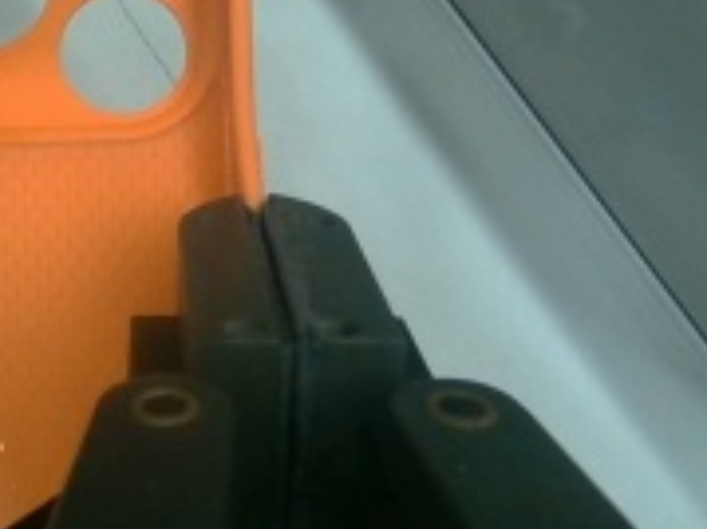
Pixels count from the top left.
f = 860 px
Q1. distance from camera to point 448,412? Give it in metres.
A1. 0.071 m

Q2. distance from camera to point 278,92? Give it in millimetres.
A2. 206 mm

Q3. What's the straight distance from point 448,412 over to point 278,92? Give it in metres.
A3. 0.148 m

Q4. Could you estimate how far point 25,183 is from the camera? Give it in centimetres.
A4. 9.2 cm

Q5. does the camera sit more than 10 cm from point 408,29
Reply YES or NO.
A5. YES

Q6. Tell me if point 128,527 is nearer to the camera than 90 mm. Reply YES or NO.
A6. YES

